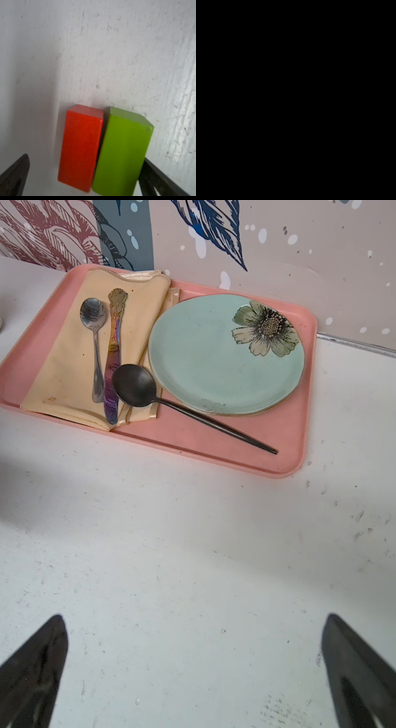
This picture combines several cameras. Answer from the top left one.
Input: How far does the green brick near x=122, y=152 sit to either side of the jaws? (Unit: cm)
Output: 2.9 right
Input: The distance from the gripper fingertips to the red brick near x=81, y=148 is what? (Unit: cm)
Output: 1.5
